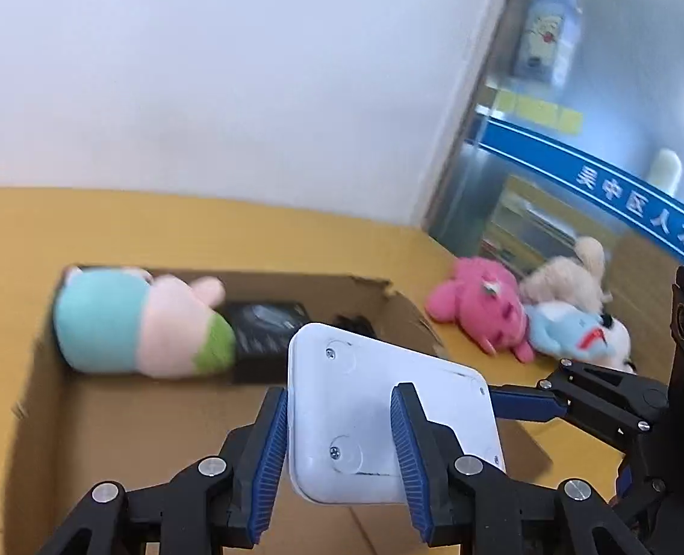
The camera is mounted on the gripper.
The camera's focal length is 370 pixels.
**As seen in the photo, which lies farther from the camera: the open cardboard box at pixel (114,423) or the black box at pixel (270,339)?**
The black box is further away.

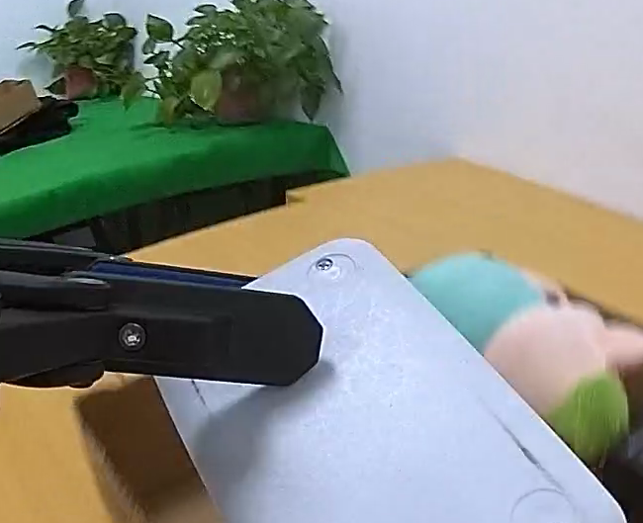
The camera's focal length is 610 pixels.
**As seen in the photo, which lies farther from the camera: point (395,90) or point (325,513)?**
Point (395,90) is further away.

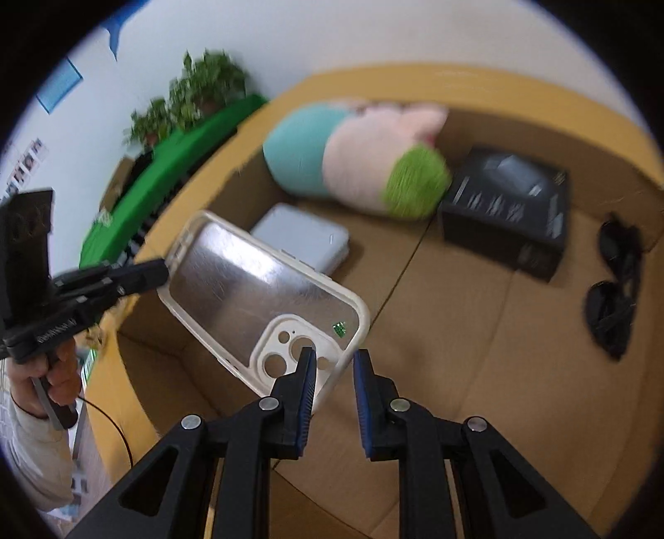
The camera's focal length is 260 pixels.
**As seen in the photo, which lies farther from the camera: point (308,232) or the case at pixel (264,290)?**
Point (308,232) is further away.

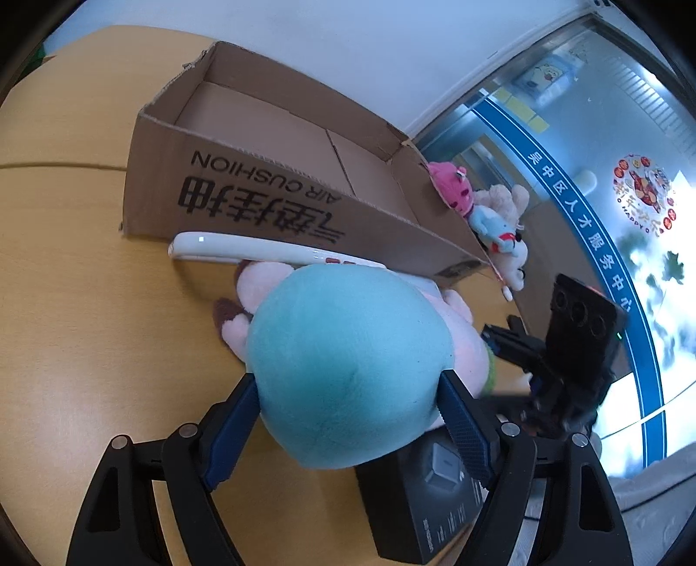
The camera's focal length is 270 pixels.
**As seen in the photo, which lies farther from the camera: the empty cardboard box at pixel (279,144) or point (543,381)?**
The empty cardboard box at pixel (279,144) is further away.

